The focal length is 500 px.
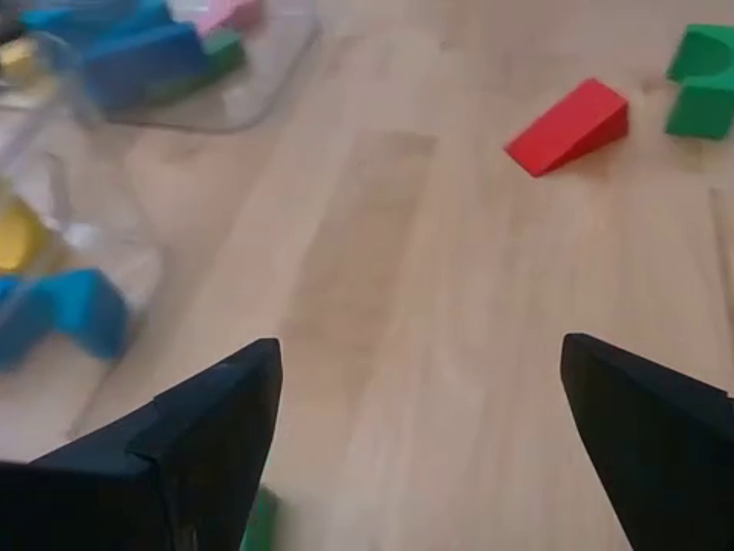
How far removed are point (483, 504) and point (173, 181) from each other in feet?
0.786

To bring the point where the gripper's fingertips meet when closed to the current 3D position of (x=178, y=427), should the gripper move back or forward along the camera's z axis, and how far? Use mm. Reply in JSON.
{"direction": "back", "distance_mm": 43}

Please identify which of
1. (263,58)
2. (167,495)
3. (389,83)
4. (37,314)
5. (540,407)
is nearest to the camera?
(167,495)

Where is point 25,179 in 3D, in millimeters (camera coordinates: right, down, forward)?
(-215, -60, 312)

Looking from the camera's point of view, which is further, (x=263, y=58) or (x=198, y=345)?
(x=263, y=58)

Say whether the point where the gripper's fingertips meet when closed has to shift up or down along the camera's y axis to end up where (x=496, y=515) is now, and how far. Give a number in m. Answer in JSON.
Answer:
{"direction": "down", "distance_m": 0.064}

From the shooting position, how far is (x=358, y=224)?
0.258 meters

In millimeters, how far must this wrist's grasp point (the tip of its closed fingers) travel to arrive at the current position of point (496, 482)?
95

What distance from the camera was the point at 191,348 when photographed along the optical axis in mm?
226

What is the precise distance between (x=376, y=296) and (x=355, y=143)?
0.360ft

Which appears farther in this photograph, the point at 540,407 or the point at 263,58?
the point at 263,58

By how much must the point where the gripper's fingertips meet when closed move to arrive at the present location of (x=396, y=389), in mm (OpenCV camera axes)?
(1, 27, 94)

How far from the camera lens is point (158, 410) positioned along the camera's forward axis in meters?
0.072

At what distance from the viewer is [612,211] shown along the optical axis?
0.243m

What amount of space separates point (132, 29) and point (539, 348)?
32.4 cm

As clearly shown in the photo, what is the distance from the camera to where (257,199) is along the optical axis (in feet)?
0.909

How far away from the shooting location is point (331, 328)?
0.224m

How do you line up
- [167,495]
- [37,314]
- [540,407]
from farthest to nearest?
[37,314] > [540,407] > [167,495]

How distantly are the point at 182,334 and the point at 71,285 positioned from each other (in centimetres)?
5.1

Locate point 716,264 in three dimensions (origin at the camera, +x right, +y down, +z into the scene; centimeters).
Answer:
(15.7, -0.5, 21.9)

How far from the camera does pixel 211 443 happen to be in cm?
7.3

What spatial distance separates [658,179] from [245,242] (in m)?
0.216

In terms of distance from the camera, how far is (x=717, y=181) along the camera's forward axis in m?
0.247

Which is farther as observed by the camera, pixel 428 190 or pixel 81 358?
pixel 428 190

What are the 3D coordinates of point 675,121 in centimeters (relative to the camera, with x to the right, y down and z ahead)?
(16.5, -8.3, 26.3)

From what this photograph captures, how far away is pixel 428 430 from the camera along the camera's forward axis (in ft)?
0.629

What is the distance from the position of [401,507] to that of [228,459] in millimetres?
117
